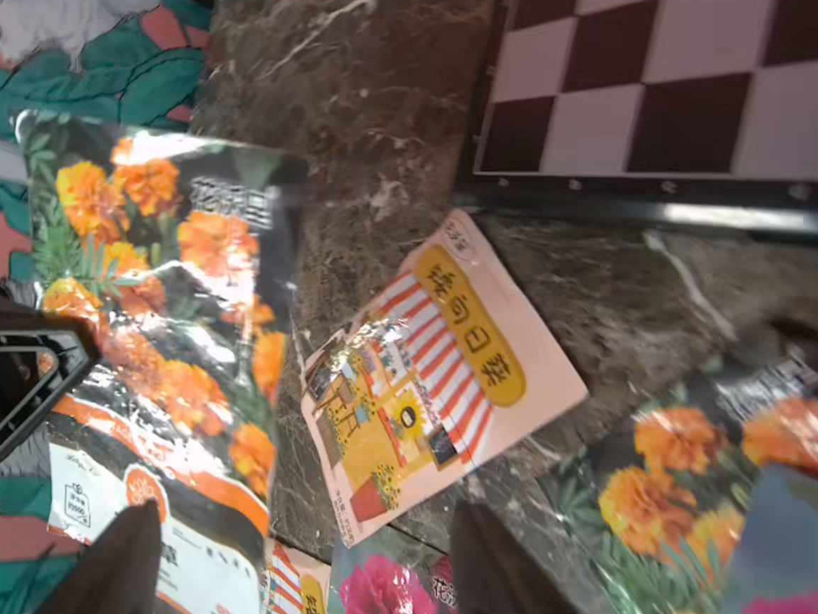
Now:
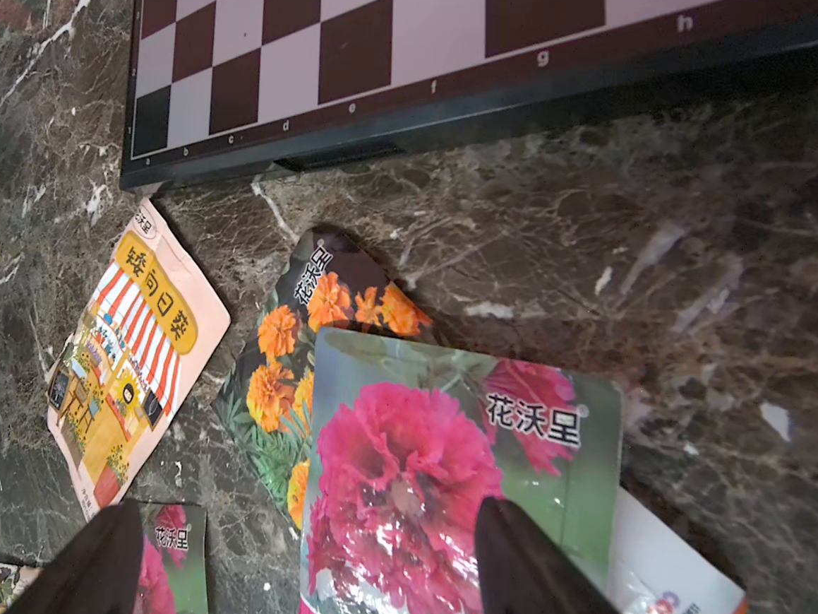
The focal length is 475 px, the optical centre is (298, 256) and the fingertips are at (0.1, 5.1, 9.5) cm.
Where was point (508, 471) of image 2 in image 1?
out of view
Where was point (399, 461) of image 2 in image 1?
out of view
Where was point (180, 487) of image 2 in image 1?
[471, 547]
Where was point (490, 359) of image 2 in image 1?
out of view
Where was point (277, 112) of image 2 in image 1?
[775, 170]
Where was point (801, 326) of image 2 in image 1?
out of view
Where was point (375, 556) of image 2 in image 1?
out of view
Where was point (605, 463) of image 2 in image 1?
out of view
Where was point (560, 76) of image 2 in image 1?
out of view
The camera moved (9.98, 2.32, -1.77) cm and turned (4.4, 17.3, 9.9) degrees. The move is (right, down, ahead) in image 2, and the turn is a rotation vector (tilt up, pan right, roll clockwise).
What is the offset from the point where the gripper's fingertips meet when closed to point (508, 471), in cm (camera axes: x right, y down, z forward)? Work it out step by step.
Same point in image 1: out of view, so can't triangulate
Depth ~ 14.8 cm
Right of the camera ~ 6.5 cm
Down from the camera ~ 6.2 cm
From the fingertips = (right, down, depth) - fingertips = (6.5, 6.2, 14.8) - (0.1, 5.1, 9.5) = (6.4, 1.1, 5.3) cm
Would closing now pinch that exact spot? no
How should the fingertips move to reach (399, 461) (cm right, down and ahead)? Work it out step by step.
Same point in image 1: out of view, so can't triangulate
Depth ~ 17.1 cm
Right of the camera ~ 3.6 cm
Down from the camera ~ 6.8 cm
From the fingertips = (right, down, depth) - fingertips = (3.6, 6.8, 17.1) - (0.1, 5.1, 9.5) = (3.5, 1.7, 7.6) cm
Would closing now pinch that exact spot? no
